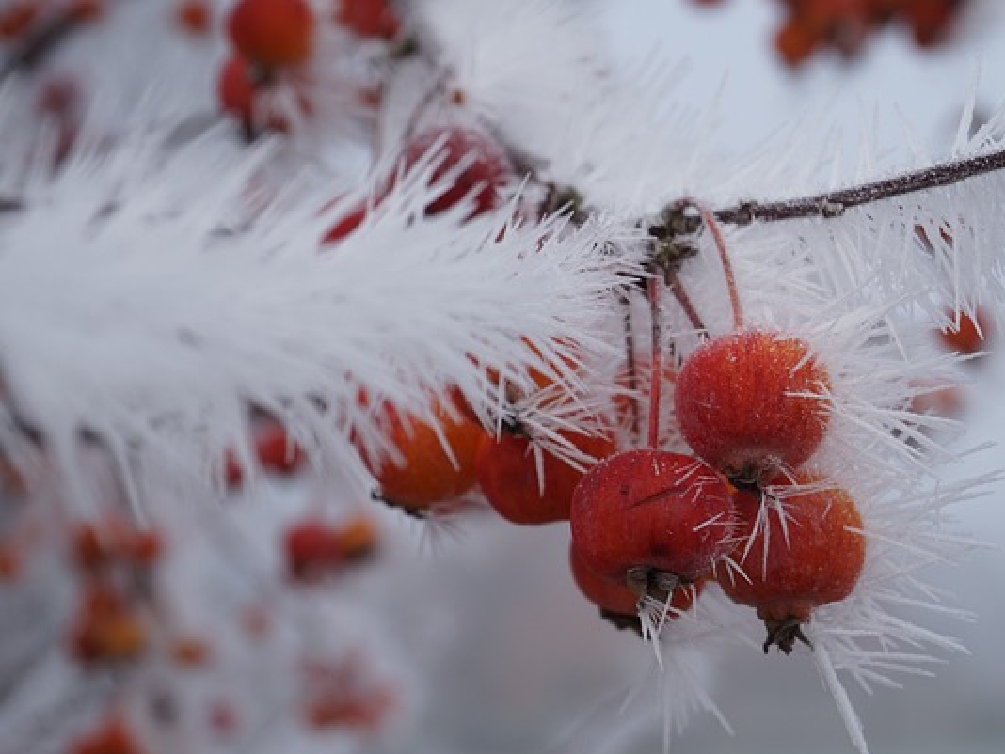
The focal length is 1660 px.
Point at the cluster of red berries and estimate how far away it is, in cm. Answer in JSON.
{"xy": [725, 495], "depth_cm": 17.5}
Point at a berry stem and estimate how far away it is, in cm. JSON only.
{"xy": [654, 361], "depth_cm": 18.5}
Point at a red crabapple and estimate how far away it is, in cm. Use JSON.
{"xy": [795, 553], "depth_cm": 17.3}
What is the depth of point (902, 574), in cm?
18.4
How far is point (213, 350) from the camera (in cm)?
15.8
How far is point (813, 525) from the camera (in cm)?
17.4
